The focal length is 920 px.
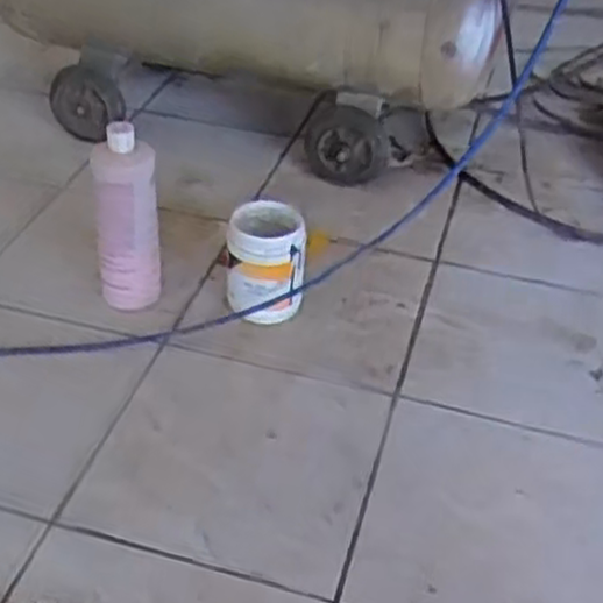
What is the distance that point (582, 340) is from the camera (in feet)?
4.24

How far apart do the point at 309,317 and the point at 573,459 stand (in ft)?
1.31

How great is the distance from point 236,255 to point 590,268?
0.59 meters

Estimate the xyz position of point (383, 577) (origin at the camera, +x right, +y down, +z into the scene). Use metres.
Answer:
(0.083, 0.279, 0.946)

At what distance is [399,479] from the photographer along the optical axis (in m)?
1.05

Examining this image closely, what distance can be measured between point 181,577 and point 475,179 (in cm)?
97.4

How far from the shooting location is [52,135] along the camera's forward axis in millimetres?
1776

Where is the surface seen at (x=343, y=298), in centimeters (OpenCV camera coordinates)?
(6.1, -0.4, 134.3)

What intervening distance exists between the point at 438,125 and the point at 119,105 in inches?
25.23

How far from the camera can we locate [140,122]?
6.203ft

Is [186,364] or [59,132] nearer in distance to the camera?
[186,364]

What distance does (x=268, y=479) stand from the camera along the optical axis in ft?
3.48

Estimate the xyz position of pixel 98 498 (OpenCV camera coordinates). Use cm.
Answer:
(-22.1, 21.4, 100.1)

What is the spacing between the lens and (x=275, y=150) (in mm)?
1813

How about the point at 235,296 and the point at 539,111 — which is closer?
the point at 235,296

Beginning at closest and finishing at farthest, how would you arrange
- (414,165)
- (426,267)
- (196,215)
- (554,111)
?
(426,267) → (196,215) → (414,165) → (554,111)

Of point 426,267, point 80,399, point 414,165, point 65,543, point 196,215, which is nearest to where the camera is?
point 65,543

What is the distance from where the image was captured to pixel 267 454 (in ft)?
3.58

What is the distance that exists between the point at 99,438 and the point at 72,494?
8.6cm

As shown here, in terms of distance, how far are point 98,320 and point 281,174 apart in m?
0.63

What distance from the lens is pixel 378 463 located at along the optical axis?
1063mm

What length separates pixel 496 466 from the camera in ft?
3.55
